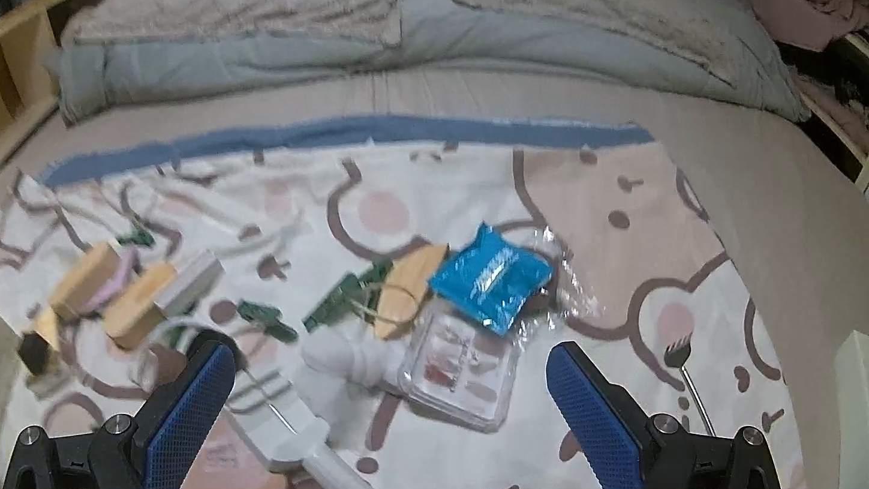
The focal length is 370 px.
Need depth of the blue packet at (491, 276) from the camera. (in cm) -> The blue packet at (491, 276) has a depth from the camera of 24.1 centimetres.
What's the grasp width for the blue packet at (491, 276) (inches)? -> For the blue packet at (491, 276), the width is 2.3 inches.
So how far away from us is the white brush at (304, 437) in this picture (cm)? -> In camera coordinates, the white brush at (304, 437) has a depth of 18.2 centimetres.
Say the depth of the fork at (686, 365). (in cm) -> The range from the camera to the fork at (686, 365) is 20.7 centimetres.
